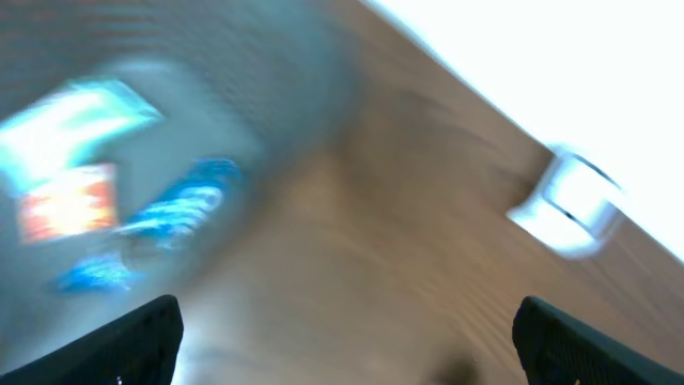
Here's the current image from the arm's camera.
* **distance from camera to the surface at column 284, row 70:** 508 mm
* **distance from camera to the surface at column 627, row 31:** 386 mm
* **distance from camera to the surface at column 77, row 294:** 384 mm
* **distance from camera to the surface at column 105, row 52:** 448 mm
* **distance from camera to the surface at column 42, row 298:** 375 mm
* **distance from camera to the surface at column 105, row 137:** 425 mm
